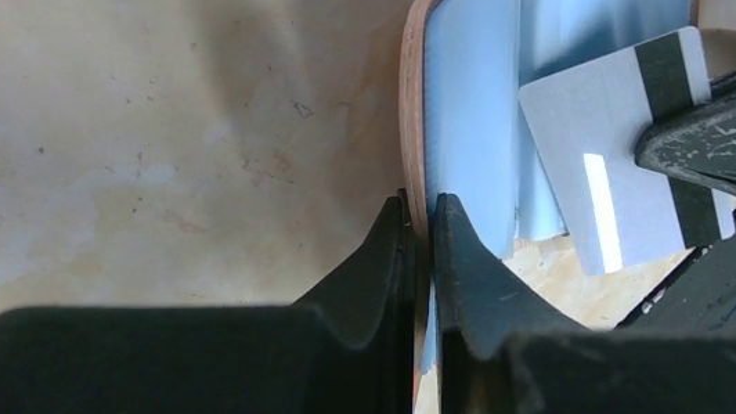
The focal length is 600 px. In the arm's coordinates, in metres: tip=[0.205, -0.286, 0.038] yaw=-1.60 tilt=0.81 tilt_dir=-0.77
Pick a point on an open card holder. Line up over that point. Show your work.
Open card holder: at (479, 76)
Going straight down, the gripper lands at: (372, 177)
Offset right in the image ≈ 0.026 m
Offset up in the image ≈ 0.028 m
Image right, in the arm's axes = (cos(yaw), sin(yaw)) = (cos(-1.60), sin(-1.60)) = (-0.029, -1.000)
Image up, in the arm's axes = (-sin(yaw), cos(yaw)) = (1.000, -0.029)
Move = offset right * image right + offset up * image up = 0.026 * (-0.029, -1.000) + 0.028 * (1.000, -0.029) = (0.027, -0.027) m
New position = tip + move = (0.205, -0.286) + (0.027, -0.027) = (0.232, -0.313) m
Length of the move = sqrt(0.027^2 + (-0.027)^2) = 0.038 m
Lined up before the move (within 0.02 m)? 0.038 >= 0.02, so no
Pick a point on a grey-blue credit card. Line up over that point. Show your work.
Grey-blue credit card: at (610, 165)
Going straight down, the gripper lands at: (372, 177)
Offset right in the image ≈ 0.071 m
Offset up in the image ≈ -0.004 m
Image right, in the arm's axes = (cos(yaw), sin(yaw)) = (cos(-1.60), sin(-1.60)) = (-0.029, -1.000)
Image up, in the arm's axes = (-sin(yaw), cos(yaw)) = (1.000, -0.029)
Move = offset right * image right + offset up * image up = 0.071 * (-0.029, -1.000) + (-0.004) * (1.000, -0.029) = (-0.006, -0.071) m
New position = tip + move = (0.205, -0.286) + (-0.006, -0.071) = (0.199, -0.357) m
Length of the move = sqrt((-0.006)^2 + (-0.071)^2) = 0.071 m
Lined up before the move (within 0.02 m)? 0.071 >= 0.02, so no
